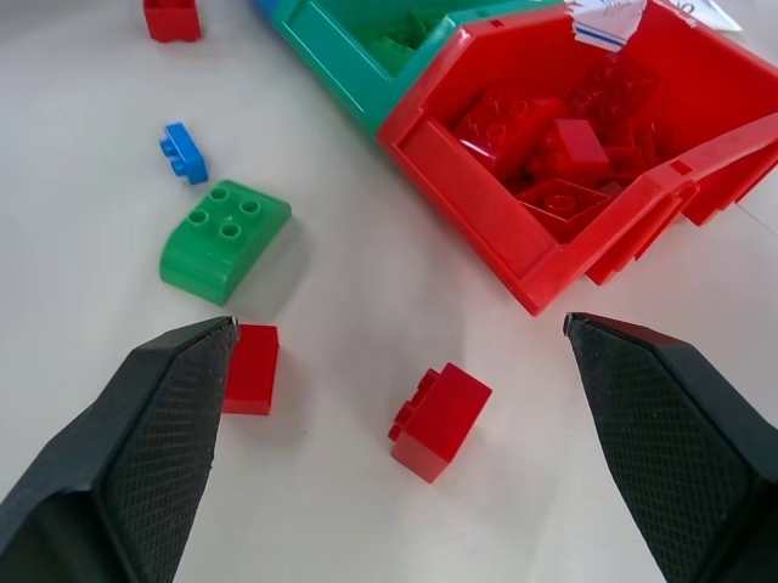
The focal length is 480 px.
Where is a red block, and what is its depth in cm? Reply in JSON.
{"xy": [433, 424], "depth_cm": 16.8}
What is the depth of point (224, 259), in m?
0.201
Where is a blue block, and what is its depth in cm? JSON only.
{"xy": [187, 163], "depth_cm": 23.6}
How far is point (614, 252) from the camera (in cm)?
20.5
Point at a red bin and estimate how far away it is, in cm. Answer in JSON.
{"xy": [693, 179], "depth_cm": 18.5}
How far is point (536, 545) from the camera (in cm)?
17.2
